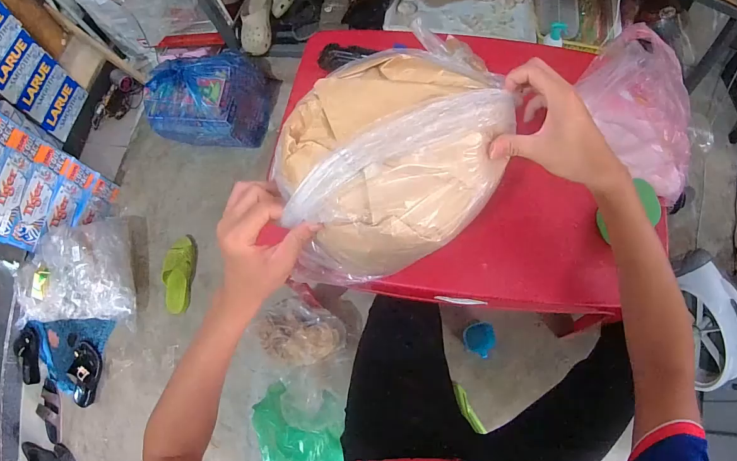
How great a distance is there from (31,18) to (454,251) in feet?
5.294

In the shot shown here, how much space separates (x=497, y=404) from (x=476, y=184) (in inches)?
29.24

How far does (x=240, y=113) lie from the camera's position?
1030mm

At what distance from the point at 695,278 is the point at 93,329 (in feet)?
5.546

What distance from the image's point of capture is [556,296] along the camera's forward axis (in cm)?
50.4

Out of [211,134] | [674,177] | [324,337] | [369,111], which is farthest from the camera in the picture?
[211,134]

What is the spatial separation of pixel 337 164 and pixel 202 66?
819mm

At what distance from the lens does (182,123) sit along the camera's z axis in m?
0.983

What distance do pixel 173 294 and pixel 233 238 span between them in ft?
2.679

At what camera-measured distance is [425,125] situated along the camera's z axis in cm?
33.1

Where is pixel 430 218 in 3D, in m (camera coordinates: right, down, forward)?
(0.054, -0.010, 0.338)

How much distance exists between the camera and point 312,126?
36.8cm

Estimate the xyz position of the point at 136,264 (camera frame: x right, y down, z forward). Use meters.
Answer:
(-0.727, 0.123, 1.072)

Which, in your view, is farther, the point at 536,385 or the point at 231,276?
the point at 536,385

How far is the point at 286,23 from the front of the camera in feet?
3.480

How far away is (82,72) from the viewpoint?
3.675 ft

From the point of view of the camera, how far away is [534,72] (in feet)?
1.074

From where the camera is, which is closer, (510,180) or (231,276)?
(231,276)

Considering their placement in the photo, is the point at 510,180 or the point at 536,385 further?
the point at 536,385

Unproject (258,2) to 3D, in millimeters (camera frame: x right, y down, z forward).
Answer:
(-344, -714, 1041)

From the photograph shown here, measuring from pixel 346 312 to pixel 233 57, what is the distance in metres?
0.763

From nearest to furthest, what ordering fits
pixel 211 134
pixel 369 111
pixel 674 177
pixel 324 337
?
pixel 369 111 < pixel 674 177 < pixel 324 337 < pixel 211 134

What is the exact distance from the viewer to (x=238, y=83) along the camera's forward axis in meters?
1.003
